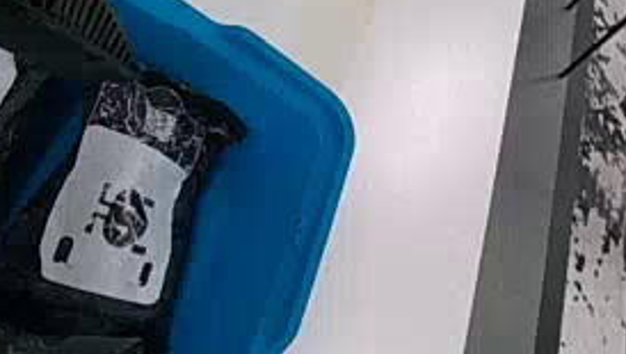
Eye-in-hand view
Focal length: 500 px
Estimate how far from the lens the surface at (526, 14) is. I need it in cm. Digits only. 195.2
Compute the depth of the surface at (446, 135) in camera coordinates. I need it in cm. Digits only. 39.8
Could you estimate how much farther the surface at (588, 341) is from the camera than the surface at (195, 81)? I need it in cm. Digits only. 142.2
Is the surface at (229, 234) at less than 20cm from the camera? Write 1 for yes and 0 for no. 0
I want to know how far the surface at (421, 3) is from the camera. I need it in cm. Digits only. 42.1
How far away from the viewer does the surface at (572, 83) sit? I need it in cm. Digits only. 200.7
